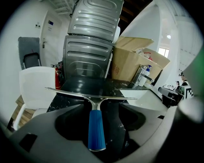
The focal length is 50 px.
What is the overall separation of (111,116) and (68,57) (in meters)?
0.612

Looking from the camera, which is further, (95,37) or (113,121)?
(95,37)

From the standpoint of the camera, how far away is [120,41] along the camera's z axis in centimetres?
52.9

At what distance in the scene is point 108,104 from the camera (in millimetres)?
162

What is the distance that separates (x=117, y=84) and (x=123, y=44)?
18.09 inches

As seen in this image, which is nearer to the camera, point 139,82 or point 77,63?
point 139,82

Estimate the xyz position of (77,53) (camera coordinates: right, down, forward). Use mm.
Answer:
(-255, -292, 431)

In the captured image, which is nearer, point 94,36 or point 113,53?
point 94,36

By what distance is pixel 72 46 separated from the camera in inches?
15.13

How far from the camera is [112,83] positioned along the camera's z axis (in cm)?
30.2

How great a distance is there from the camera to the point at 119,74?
49.3 centimetres

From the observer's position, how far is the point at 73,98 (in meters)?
0.149

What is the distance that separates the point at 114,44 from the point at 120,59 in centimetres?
18.3

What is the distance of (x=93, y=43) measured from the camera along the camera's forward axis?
407 mm

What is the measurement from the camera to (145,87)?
0.400m

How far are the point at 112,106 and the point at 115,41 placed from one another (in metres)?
0.649

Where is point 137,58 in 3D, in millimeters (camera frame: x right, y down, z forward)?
(267, -175, 297)
